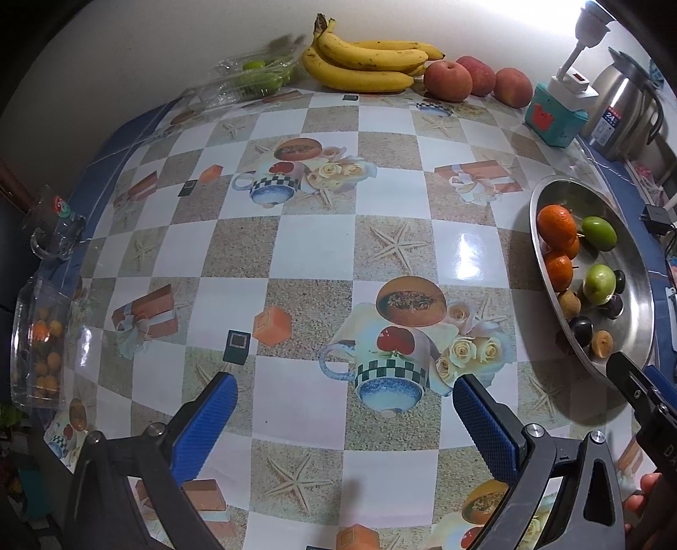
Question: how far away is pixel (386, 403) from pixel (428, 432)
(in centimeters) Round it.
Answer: about 4 centimetres

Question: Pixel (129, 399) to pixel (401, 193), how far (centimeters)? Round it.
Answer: about 32 centimetres

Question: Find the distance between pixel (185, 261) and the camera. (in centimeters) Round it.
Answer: about 21 centimetres

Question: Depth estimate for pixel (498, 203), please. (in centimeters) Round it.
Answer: about 21 centimetres

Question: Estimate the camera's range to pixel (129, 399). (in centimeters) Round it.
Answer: about 17 centimetres

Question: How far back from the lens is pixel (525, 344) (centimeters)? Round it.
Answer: about 17 centimetres

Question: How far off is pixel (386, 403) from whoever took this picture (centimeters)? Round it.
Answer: about 16 centimetres

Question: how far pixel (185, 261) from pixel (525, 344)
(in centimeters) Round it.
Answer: about 31 centimetres

